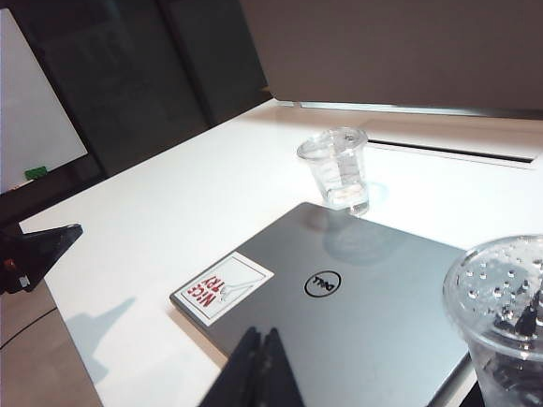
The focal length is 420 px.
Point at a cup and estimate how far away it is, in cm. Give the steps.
Position in the image: (333, 154)
Opposite edges: (332, 129), (333, 208)
Span in pixels = √((333 − 332)² + (208 − 129)²) = 79 px
Physical span ≈ 10.7 cm
Distance = focal length × physical span / span in pixels = 420 × 10.7 / 79 = 56.9 cm
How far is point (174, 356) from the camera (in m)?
0.447
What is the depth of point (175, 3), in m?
3.250
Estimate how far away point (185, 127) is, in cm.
355.7
